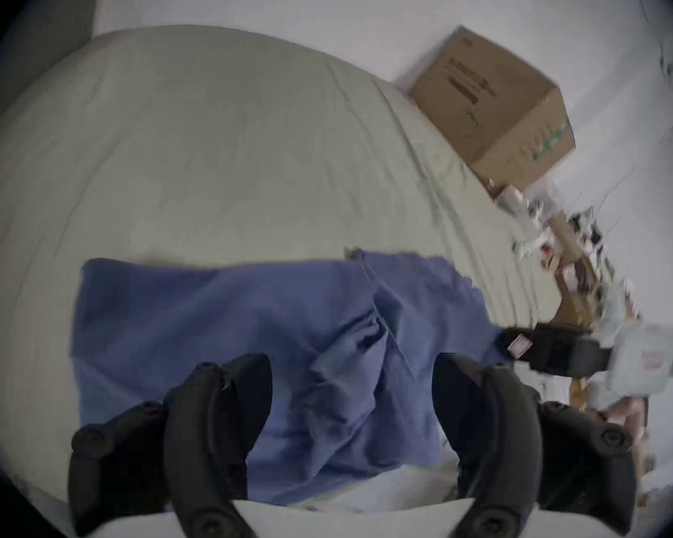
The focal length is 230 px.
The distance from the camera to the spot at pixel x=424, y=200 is 36.9 cm.
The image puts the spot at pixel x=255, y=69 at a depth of 34.6 cm.
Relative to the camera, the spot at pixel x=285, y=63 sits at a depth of 43.1 cm.
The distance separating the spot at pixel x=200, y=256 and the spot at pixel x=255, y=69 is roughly 45.0 cm.
